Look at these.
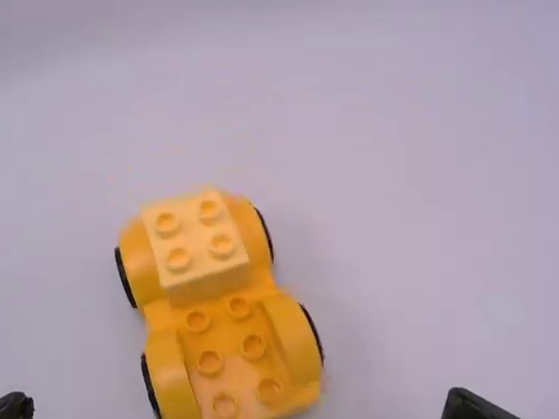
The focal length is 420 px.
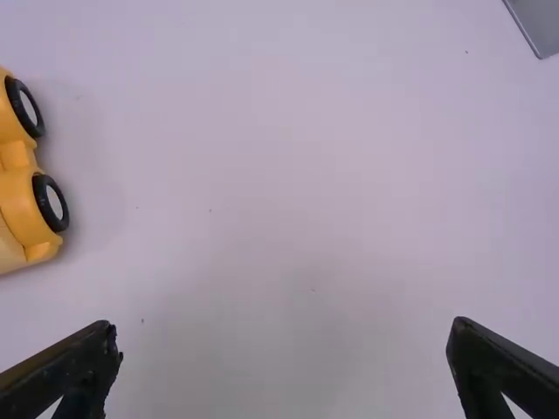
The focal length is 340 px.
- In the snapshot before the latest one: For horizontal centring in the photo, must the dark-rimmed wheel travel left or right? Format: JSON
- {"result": "right"}
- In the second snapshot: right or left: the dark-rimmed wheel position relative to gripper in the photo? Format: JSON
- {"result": "left"}
